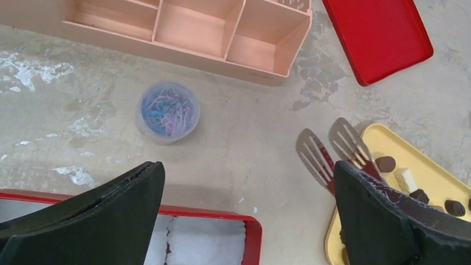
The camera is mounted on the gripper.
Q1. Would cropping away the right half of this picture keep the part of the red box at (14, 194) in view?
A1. Yes.

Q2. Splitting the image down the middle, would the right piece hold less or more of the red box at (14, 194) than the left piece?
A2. Less.

